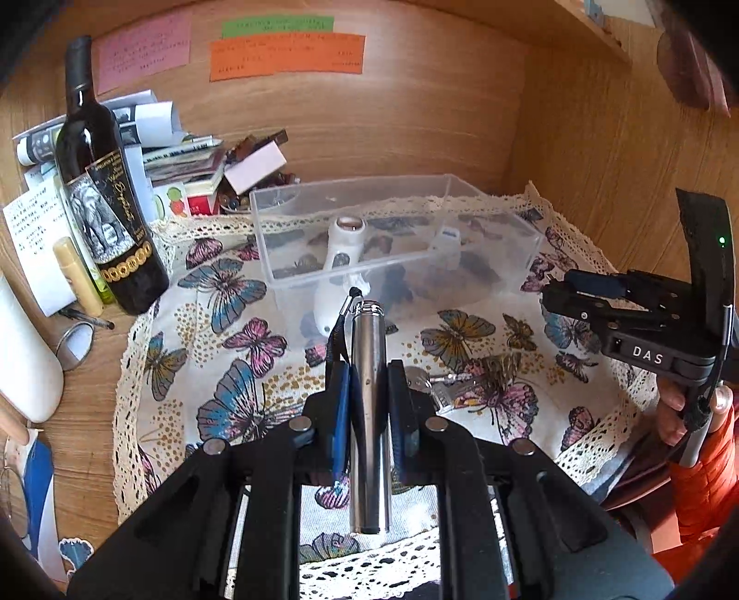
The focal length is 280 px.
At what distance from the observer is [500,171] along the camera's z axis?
49.3cm

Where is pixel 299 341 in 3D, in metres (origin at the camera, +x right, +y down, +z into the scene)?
(-0.054, 0.033, 0.209)

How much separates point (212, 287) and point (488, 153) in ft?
1.68

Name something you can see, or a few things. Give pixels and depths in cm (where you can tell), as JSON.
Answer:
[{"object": "dark wine bottle", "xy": [99, 185]}, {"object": "silver metal flashlight", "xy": [367, 416], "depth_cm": 10.0}, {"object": "clear plastic bin", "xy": [490, 217]}, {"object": "wooden worktop", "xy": [83, 416]}]

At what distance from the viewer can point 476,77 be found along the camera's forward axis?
13.57 inches

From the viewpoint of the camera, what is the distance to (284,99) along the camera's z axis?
302 mm

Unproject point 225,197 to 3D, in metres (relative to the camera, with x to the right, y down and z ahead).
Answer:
(-0.178, -0.124, 0.301)

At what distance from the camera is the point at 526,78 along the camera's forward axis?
352 mm

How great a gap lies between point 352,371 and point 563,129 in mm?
506

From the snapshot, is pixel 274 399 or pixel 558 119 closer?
pixel 274 399

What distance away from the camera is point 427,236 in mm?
359

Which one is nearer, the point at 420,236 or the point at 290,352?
the point at 290,352

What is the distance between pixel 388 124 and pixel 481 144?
191 millimetres

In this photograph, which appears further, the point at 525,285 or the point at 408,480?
the point at 525,285

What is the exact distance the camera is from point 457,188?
34.0 centimetres

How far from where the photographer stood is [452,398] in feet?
0.64

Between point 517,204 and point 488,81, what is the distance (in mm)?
235

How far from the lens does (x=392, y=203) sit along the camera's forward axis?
1.227ft
